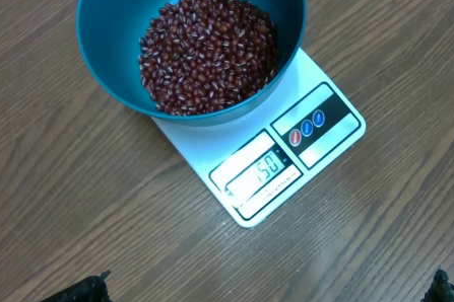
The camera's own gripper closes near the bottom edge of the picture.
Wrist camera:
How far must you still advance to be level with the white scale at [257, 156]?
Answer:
That'd be 0.207 metres.
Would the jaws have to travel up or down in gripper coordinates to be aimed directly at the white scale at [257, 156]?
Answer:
It's down.
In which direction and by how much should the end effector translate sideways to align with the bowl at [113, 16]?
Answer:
0.128 metres to the left, approximately.
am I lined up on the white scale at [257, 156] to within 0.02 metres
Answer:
No
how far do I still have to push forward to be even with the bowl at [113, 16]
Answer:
Looks like 0.226 metres.
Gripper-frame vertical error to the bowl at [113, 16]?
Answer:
I'd say 0.074 metres up.
